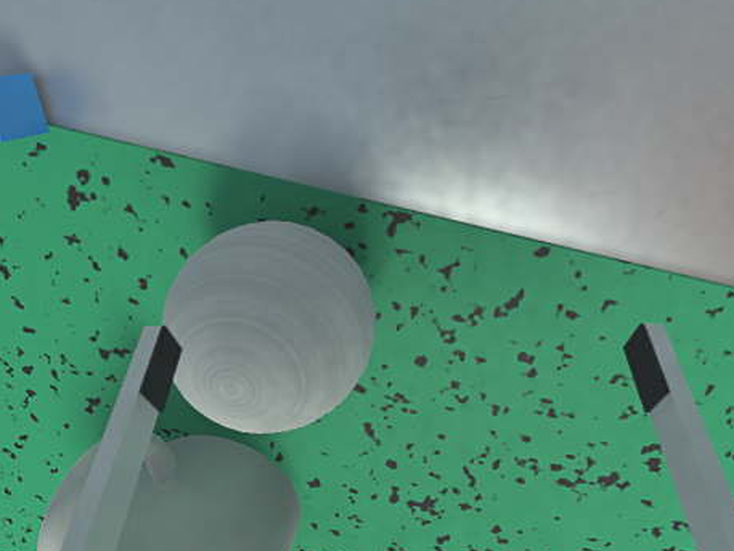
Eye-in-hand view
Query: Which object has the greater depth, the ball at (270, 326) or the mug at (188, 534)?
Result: The mug
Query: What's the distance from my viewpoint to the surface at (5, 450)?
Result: About 26.3 cm
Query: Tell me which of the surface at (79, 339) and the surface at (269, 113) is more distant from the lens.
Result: The surface at (79, 339)
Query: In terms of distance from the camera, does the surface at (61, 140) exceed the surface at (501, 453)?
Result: No
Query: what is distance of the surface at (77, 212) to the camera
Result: About 19.5 cm
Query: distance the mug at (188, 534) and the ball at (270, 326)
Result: About 11.4 cm
